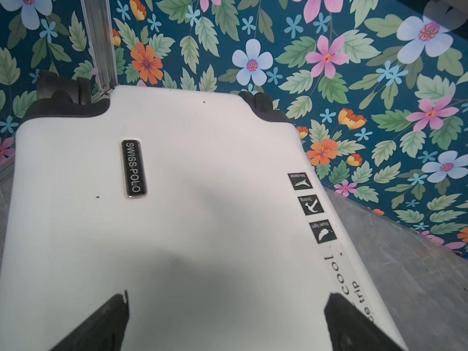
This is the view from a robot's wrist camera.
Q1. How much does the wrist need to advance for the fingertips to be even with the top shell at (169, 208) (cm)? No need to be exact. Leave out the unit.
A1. 9

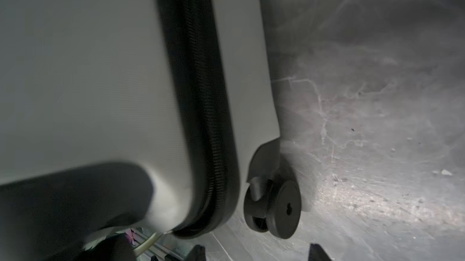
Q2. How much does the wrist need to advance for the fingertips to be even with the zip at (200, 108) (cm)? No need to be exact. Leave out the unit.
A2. 5

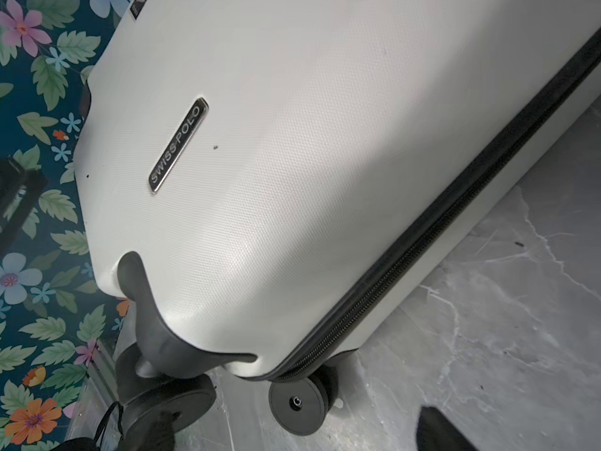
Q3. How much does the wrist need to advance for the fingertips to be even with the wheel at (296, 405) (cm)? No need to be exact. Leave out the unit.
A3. 14

